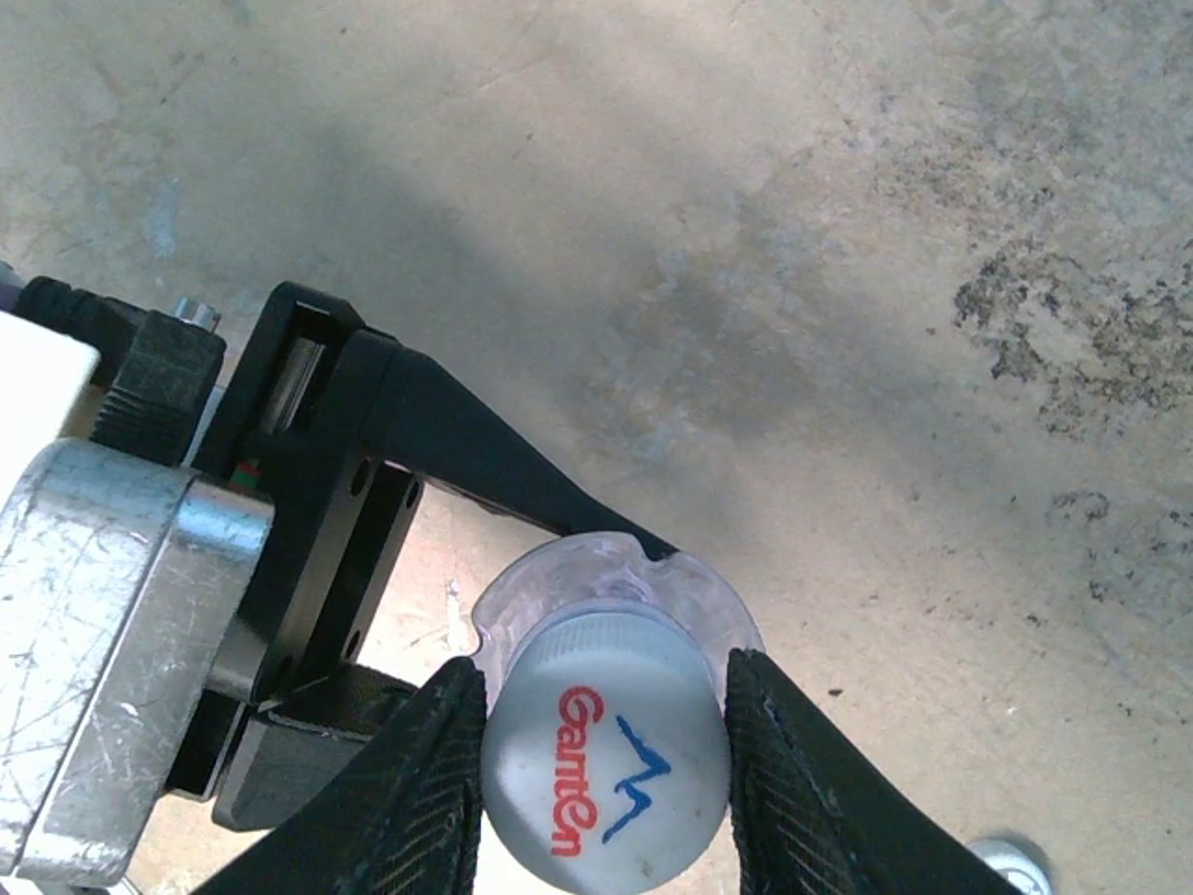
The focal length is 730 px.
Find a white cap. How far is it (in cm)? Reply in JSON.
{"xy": [606, 741], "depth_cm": 8.9}
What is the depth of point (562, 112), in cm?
30.2
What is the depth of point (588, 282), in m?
0.293
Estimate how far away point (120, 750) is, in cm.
8.4
